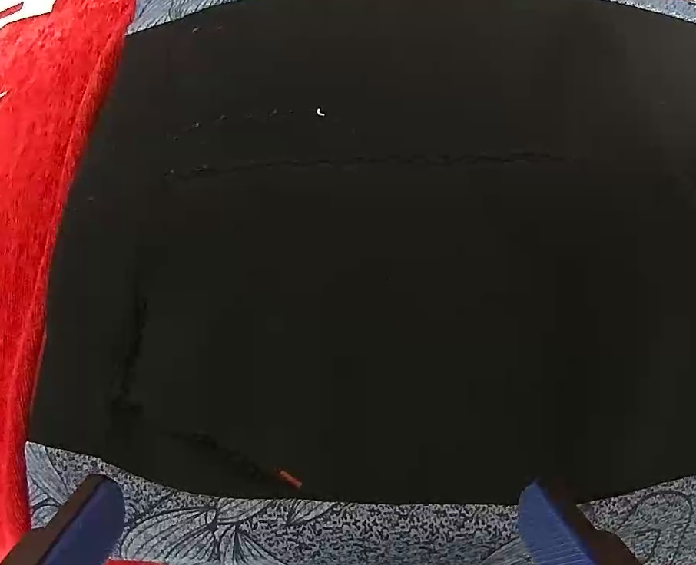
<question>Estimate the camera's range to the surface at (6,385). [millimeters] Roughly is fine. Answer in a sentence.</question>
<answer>Along the camera's viewing axis, the surface at (6,385) is 209 mm out.</answer>
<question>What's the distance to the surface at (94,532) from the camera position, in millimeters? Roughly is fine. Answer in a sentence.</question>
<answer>From where the picture was taken, the surface at (94,532) is about 82 mm away.</answer>
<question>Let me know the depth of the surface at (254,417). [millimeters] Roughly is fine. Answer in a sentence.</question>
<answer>The camera is separated from the surface at (254,417) by 174 mm.</answer>
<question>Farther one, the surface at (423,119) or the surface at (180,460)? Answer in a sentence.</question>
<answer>Comparing how far the surface at (423,119) and the surface at (180,460) are from the camera, the farther is the surface at (423,119).</answer>
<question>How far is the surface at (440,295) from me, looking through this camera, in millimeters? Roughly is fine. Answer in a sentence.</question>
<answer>The scene depth at the surface at (440,295) is 183 mm.</answer>
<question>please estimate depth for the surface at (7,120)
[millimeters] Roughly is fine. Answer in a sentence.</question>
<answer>The surface at (7,120) lies at roughly 263 mm from the camera.</answer>
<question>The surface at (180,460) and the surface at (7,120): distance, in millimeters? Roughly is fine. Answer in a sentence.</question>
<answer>As the crow flies, the surface at (180,460) to the surface at (7,120) is 277 mm.</answer>
